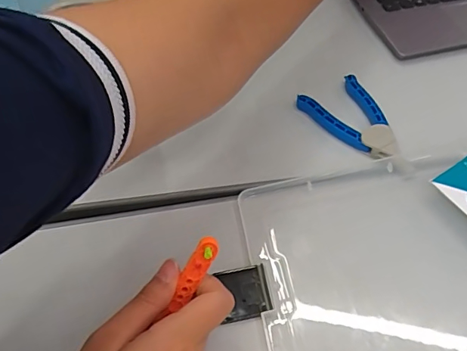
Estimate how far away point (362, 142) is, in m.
0.426
